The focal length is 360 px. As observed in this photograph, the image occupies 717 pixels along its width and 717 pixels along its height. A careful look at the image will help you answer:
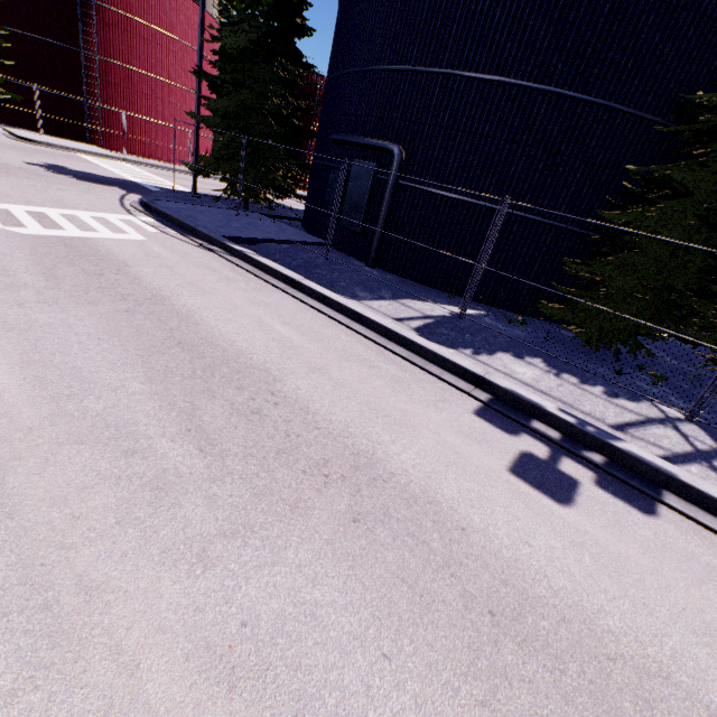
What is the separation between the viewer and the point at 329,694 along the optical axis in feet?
7.05

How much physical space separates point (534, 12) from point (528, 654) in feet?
44.0

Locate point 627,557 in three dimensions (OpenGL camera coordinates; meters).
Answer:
(2.80, -2.06, -3.72)

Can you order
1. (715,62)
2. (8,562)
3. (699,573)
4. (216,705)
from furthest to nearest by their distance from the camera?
(715,62)
(699,573)
(8,562)
(216,705)

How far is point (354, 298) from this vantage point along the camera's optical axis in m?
10.3

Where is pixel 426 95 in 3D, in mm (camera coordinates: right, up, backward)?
(2080, 8061, -11000)

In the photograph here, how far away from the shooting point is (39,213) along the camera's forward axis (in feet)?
30.8

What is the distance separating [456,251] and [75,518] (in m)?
11.7

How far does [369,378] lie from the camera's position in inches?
228

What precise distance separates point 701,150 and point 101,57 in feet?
121

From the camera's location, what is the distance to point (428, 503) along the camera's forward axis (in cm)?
370

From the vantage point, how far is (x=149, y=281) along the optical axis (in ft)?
23.4

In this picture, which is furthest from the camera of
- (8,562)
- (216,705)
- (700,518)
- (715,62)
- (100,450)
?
(715,62)

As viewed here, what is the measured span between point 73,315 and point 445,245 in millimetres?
10213

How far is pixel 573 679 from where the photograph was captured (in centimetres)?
255

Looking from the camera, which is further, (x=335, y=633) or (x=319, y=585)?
(x=319, y=585)

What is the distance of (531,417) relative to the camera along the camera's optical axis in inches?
229

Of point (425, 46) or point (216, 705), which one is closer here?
point (216, 705)

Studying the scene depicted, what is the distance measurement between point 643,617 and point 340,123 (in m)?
15.7

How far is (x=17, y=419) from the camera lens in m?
3.37

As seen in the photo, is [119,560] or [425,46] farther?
[425,46]

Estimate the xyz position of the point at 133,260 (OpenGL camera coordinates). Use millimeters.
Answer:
(-5000, 2182, -7980)

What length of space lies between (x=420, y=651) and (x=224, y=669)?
128 cm
